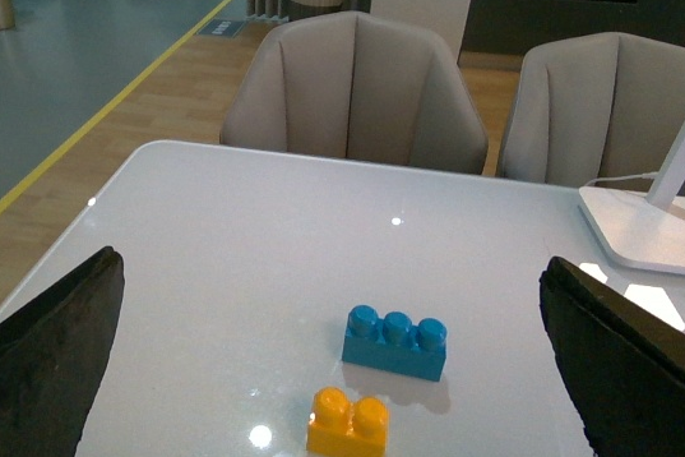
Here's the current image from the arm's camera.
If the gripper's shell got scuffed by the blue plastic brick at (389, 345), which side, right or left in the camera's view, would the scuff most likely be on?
right
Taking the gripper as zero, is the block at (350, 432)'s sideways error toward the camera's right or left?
right
